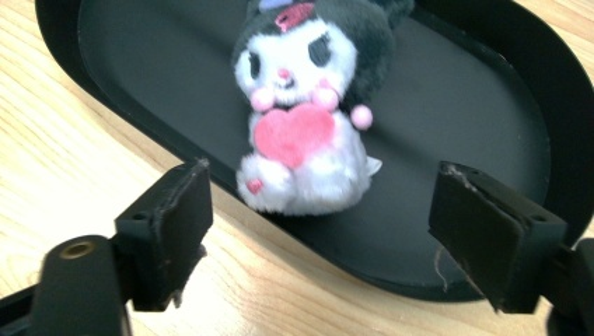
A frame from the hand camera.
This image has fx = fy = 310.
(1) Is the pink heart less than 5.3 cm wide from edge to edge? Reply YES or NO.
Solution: YES
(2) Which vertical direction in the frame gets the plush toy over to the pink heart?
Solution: Down
